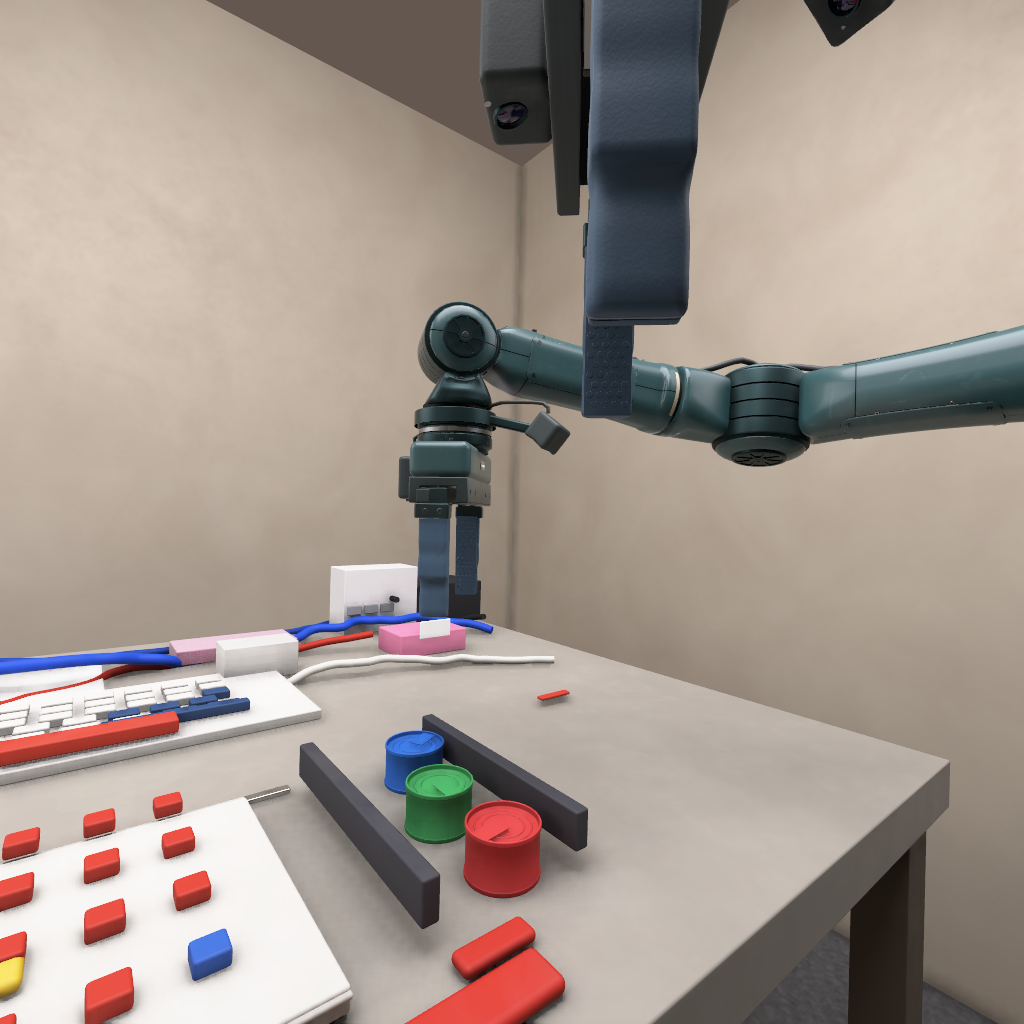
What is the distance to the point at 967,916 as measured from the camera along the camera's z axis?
114.4cm

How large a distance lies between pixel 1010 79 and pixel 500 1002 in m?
1.737

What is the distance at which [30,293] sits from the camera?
1401 mm

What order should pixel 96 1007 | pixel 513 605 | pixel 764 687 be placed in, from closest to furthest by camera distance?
pixel 96 1007
pixel 764 687
pixel 513 605

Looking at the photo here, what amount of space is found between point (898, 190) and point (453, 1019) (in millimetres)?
1682

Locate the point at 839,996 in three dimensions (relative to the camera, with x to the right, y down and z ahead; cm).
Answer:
(68.9, 102.0, 115.7)

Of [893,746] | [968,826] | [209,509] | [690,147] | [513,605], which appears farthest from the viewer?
[513,605]

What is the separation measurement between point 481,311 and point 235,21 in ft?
6.539

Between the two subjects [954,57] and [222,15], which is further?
[222,15]

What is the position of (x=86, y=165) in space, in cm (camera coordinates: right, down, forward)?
(-113.5, -92.5, 146.7)

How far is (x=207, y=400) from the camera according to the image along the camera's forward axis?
64.98 inches

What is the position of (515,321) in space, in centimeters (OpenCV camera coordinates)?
(1.5, -82.2, 237.0)

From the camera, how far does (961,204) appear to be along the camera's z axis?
46.34 inches

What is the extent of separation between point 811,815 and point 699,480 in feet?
4.220

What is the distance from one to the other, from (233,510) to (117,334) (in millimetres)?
565

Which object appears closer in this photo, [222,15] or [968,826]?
[968,826]

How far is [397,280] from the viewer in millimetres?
2027

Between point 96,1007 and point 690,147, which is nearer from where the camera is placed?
point 690,147

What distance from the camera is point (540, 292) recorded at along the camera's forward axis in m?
2.263

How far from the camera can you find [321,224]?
1.852m

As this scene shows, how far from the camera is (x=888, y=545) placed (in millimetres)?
1270

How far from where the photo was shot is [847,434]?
1.577 feet

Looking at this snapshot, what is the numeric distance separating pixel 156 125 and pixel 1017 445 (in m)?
2.287
